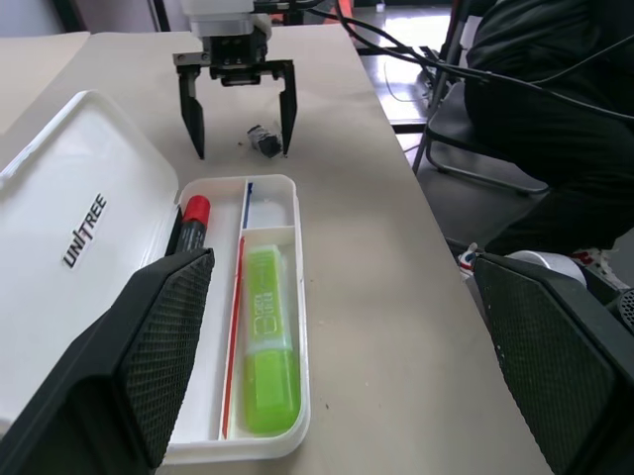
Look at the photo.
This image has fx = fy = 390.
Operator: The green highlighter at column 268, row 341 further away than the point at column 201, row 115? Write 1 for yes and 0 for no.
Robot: 0
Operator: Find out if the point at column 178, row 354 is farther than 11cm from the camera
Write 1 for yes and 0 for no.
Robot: 0
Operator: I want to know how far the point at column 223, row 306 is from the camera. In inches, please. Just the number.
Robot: 9.2
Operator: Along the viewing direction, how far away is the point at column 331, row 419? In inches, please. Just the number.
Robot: 7.4
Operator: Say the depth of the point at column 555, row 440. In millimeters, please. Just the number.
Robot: 68
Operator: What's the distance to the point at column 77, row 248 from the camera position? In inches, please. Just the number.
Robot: 7.7
